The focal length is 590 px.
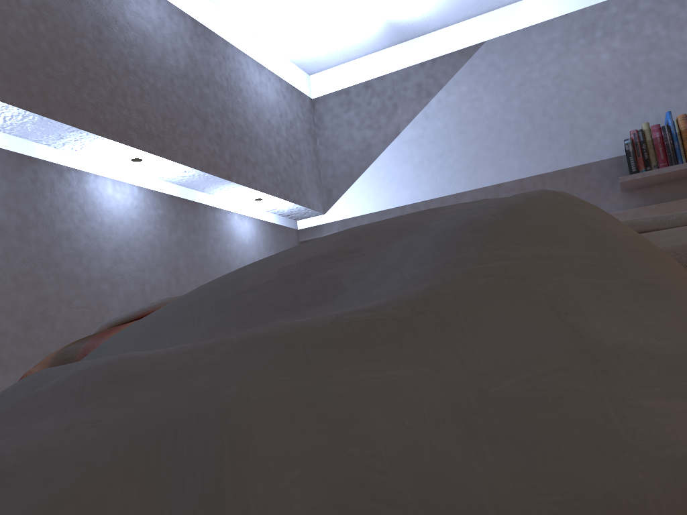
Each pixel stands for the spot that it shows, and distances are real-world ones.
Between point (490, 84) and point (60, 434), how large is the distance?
368 cm

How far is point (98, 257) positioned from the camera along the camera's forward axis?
2519mm

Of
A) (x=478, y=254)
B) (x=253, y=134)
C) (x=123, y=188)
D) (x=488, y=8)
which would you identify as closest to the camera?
(x=478, y=254)

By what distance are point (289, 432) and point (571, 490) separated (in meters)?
0.11

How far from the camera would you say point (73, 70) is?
2291 millimetres

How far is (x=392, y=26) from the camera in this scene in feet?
12.1

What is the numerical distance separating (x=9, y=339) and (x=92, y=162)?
33.8 inches

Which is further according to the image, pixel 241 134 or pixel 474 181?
pixel 474 181

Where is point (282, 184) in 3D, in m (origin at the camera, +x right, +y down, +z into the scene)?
(-0.37, -0.44, 3.58)

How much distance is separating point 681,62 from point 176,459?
3.63 m

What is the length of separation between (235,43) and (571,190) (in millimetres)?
2069

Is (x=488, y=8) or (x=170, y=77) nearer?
(x=170, y=77)

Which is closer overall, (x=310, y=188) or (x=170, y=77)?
(x=170, y=77)

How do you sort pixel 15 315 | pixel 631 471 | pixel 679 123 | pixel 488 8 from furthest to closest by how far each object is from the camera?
1. pixel 488 8
2. pixel 679 123
3. pixel 15 315
4. pixel 631 471

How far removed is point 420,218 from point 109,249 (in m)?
2.40

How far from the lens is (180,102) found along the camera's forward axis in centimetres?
284

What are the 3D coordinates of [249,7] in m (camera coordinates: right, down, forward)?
(-0.53, -1.40, 3.31)

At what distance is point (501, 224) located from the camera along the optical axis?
33 centimetres

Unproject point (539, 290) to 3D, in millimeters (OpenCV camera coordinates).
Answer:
(96, 16, 290)

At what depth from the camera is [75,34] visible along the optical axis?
233cm

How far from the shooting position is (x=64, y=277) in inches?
92.7

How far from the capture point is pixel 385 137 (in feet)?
12.7

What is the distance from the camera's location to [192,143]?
113 inches
